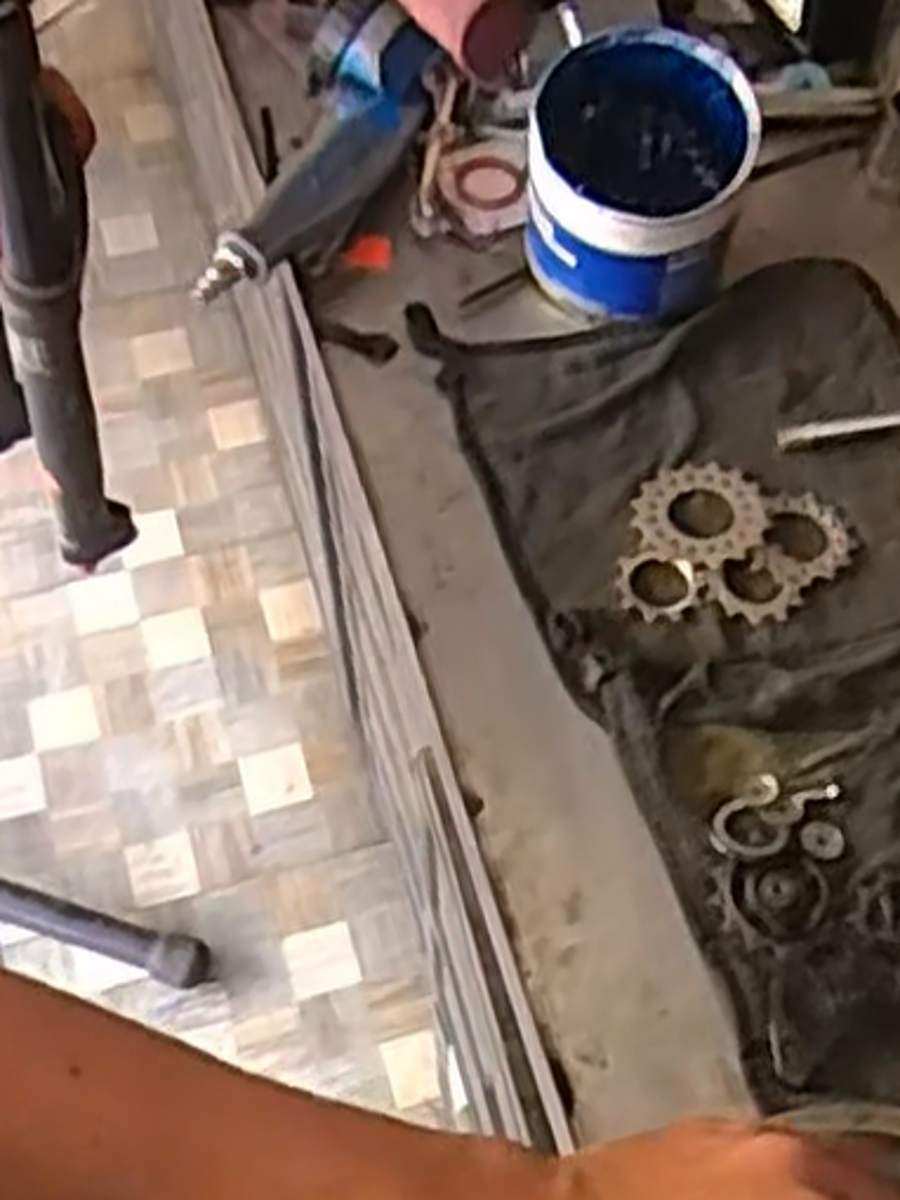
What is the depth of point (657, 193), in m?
0.67
